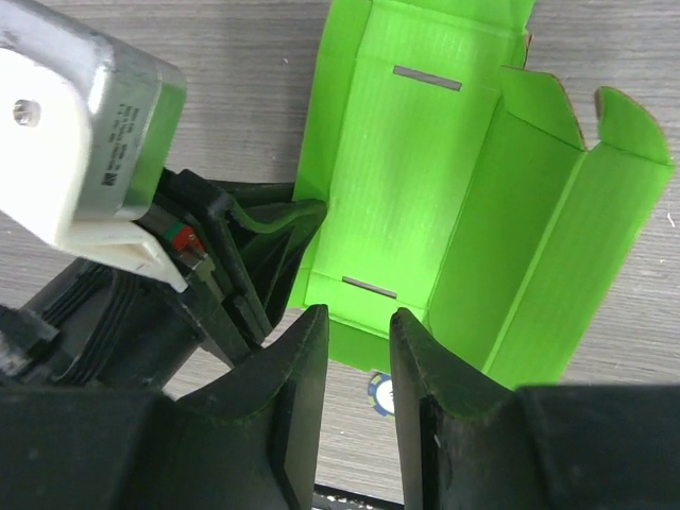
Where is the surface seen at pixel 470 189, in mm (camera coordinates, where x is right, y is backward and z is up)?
(68, -238, 34)

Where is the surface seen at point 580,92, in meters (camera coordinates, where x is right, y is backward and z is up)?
(0.114, -0.211, 0.077)

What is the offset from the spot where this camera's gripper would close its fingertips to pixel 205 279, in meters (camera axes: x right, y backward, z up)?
(-0.049, -0.002, 0.012)

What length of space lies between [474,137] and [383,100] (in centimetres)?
5.1

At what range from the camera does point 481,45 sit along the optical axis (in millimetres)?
215

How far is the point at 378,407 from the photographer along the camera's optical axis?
1.017 feet

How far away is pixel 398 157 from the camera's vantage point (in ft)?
0.810

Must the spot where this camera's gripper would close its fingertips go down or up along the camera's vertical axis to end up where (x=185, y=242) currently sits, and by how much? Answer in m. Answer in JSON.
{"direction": "up", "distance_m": 0.024}

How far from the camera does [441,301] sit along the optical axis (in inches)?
9.82

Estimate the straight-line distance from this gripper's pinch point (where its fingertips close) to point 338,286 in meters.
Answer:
0.137

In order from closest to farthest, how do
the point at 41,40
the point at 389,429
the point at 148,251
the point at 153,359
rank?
1. the point at 41,40
2. the point at 148,251
3. the point at 153,359
4. the point at 389,429

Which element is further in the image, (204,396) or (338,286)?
(338,286)

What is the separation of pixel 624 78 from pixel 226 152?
0.691ft

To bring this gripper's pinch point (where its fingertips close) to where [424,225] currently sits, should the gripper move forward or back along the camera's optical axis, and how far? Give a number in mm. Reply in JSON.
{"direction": "forward", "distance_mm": 107}

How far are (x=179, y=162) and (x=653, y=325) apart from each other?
0.951ft

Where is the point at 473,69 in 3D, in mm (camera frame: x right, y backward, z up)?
(65, -220, 90)

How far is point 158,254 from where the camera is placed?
0.135 m

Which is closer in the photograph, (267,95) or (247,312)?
(247,312)

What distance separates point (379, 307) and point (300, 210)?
87mm

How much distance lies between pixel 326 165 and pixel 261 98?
0.170 feet

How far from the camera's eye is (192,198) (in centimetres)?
14.9

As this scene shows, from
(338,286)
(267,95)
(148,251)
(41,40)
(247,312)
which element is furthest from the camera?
(338,286)

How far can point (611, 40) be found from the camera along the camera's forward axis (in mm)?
200

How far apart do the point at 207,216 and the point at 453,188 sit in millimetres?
142

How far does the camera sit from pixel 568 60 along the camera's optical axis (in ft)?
0.680

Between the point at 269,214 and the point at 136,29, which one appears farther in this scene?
the point at 136,29

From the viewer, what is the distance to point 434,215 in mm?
252
